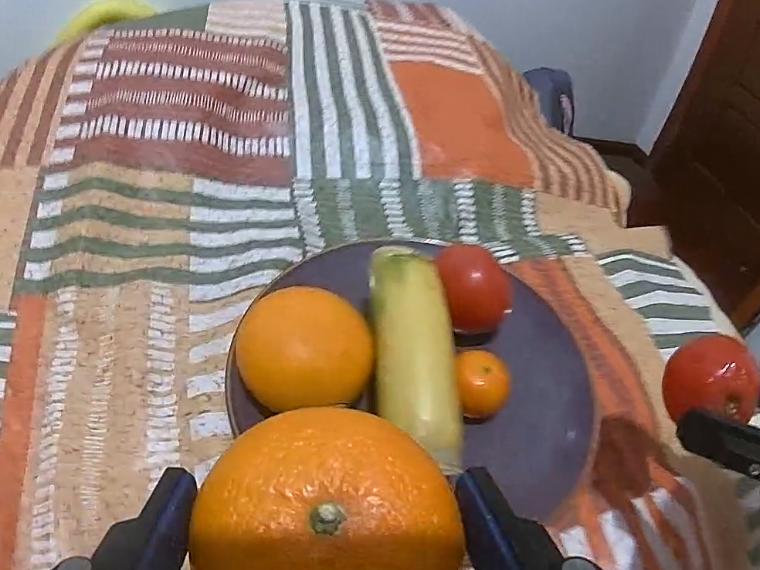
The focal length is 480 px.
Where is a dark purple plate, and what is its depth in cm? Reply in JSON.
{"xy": [535, 446], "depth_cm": 22.0}
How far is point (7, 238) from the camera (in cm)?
25.8
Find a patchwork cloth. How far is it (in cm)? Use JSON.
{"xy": [33, 358], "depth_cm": 23.3}
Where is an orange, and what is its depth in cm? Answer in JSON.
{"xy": [325, 525], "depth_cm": 8.9}
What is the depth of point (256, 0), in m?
0.422
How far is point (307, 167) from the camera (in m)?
0.356
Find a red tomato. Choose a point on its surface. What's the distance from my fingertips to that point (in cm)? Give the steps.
Where the fingertips would meet: pixel (328, 476), depth ~ 13.1 cm
Red tomato: pixel (475, 281), depth ~ 23.3 cm
Ahead = object depth - fingertip depth = 23.3 - 13.1 = 10.2 cm
Right of the fingertips ~ 7.5 cm
Down from the fingertips ~ -7.1 cm
Straight-line distance = sqrt(ahead**2 + right**2 + down**2) = sqrt(10.2**2 + 7.5**2 + (-7.1)**2) = 14.5 cm
